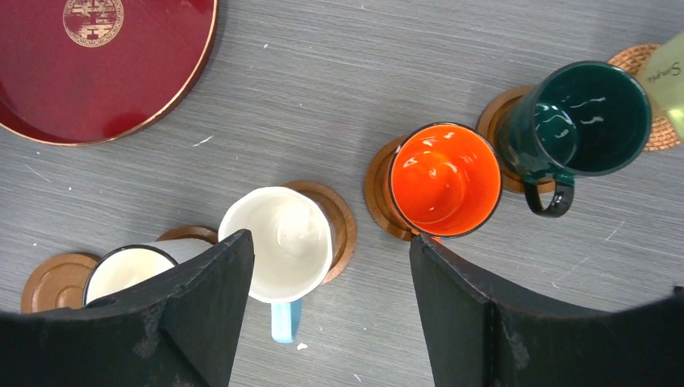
The straight-line distance between the gripper tips and the orange cup at (443,176) is 0.228 meters.
Relative to the jaws, the side-to-side position of the dark teal cup at (573,131) is 0.231 meters to the right.
Compared with the jaws, the light blue cup at (283,218) is off to the left.
The fingertips would come level with the dark teal cup at (573,131) after a forward move of 0.180 meters.
Seen from the camera, the light blue cup at (283,218) lies at a depth of 0.257 meters.
